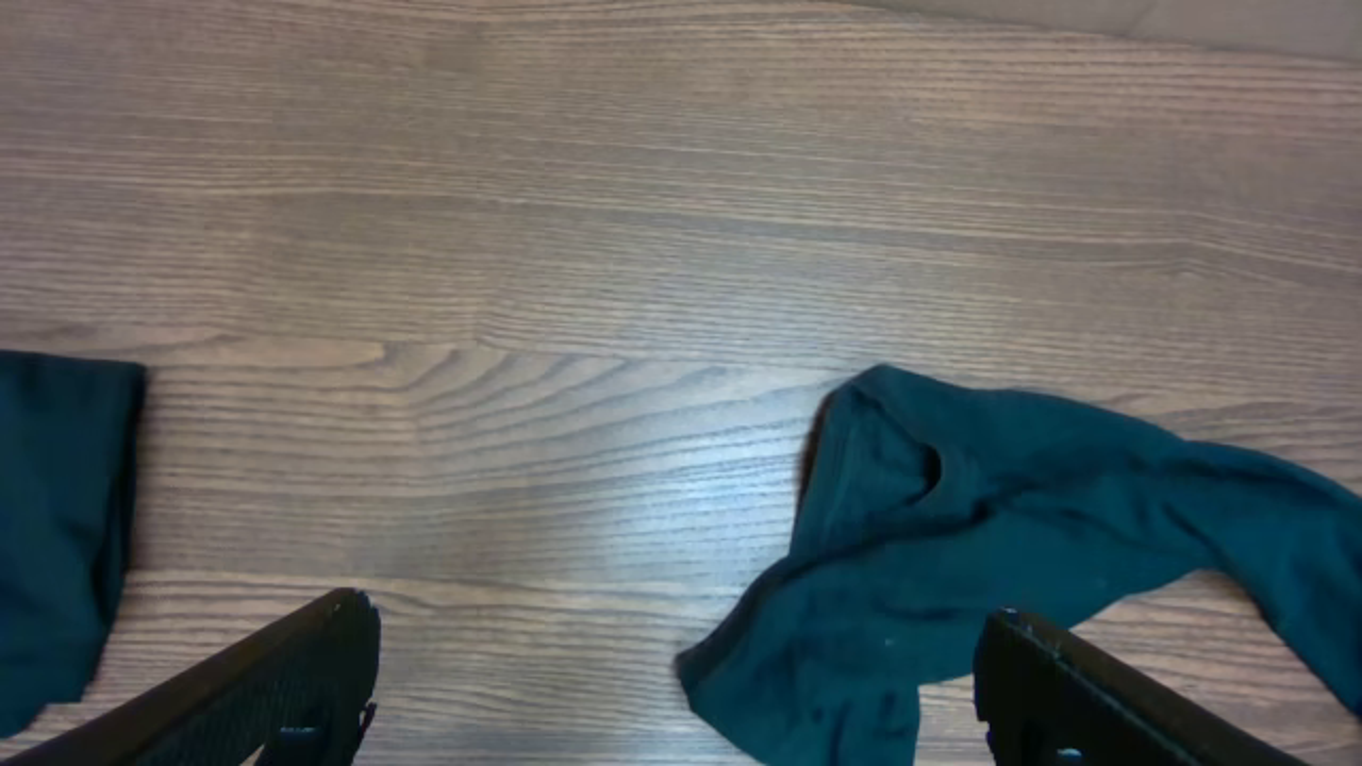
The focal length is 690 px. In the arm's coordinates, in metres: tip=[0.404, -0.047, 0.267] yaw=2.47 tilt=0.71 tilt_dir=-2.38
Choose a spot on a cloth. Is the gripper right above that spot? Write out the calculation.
Cloth: pixel (69, 396)
Where the gripper would land: (616, 576)
Offset right in the image ≈ -0.255 m
Offset up in the image ≈ 0.078 m
Image right, in the arm's axes = (cos(yaw), sin(yaw)) = (cos(2.47), sin(2.47)) = (-0.783, 0.622)
Image up, in the arm's axes = (-sin(yaw), cos(yaw)) = (-0.622, -0.783)
Move = offset right × image right + offset up × image up = -0.255 × (-0.783, 0.622) + 0.078 × (-0.622, -0.783) = (0.151, -0.220) m
New position = tip + move = (0.404, -0.047) + (0.151, -0.220) = (0.555, -0.267) m
Length of the move = √(0.151² + (-0.220)²) = 0.267 m
Lined up (within 0.02 m)? 0.267 ≥ 0.02, so no
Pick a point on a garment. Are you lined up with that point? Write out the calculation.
Garment: pixel (1001, 498)
Where the gripper would land: (616, 576)
Offset right in the image ≈ 0.210 m
Offset up in the image ≈ 0.043 m
Image right, in the arm's axes = (cos(yaw), sin(yaw)) = (cos(2.47), sin(2.47)) = (-0.783, 0.622)
Image up, in the arm's axes = (-sin(yaw), cos(yaw)) = (-0.622, -0.783)
Move = offset right × image right + offset up × image up = 0.210 × (-0.783, 0.622) + 0.043 × (-0.622, -0.783) = (-0.191, 0.097) m
New position = tip + move = (0.404, -0.047) + (-0.191, 0.097) = (0.213, 0.050) m
Length of the move = √((-0.191)² + 0.097²) = 0.214 m
Lined up (within 0.02 m)? 0.214 ≥ 0.02, so no
